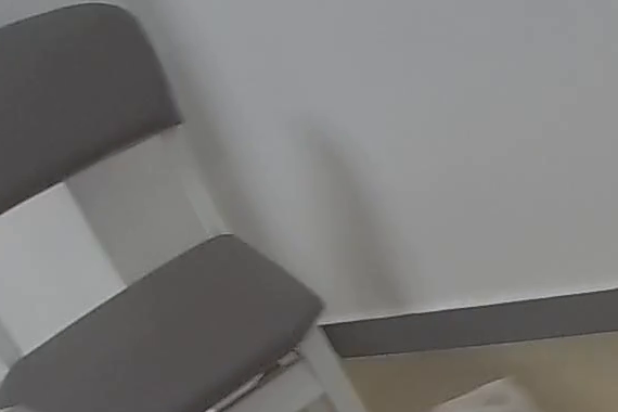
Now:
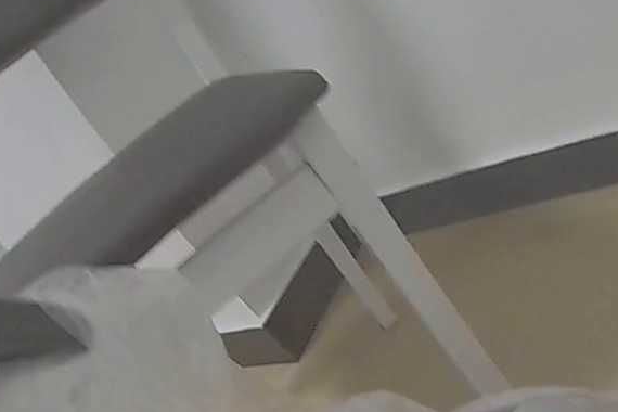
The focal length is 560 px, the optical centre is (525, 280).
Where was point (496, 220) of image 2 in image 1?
[433, 356]
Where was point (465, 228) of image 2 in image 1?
[405, 359]
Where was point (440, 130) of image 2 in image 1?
[393, 276]
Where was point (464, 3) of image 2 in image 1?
[426, 181]
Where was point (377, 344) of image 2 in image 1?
out of view
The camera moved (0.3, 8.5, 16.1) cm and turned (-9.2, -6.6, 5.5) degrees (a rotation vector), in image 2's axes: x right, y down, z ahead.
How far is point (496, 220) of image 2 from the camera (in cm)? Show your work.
Same point in image 1: (433, 356)
Lens distortion: small
Without the rotation = (433, 356) rotated by (9.2, 6.6, -5.5) degrees = (502, 271)
Disparity in y = 271 - 220 = 51 px
Pixels from centre = 271 - 280 = -9 px
Depth = (focal length * move down - pixels from centre * move ahead) / disparity = (560 * 8.5 - (-9) * 16.1) / 51 = (4760 - (-144.9)) / 51 = 4904.9 / 51 = 96.2 cm
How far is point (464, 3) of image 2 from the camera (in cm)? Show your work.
Same point in image 1: (426, 181)
Lens distortion: too large to triangulate
Depth: about 71.9 cm
